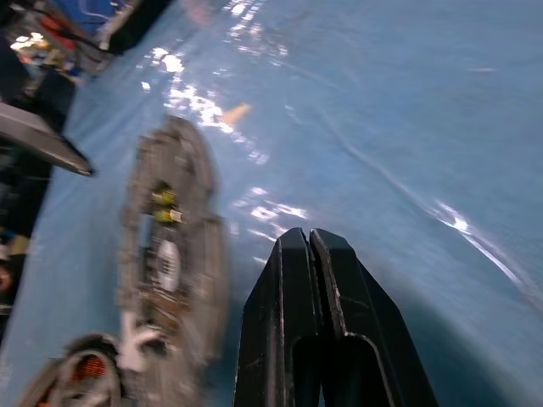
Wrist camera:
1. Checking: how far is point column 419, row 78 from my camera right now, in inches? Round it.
7 in
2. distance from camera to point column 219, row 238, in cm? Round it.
11 cm
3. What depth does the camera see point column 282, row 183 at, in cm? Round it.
20 cm
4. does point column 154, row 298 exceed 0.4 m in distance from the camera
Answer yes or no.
no
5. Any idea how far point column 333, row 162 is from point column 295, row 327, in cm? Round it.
14 cm
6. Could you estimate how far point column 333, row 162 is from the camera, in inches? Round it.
7 in
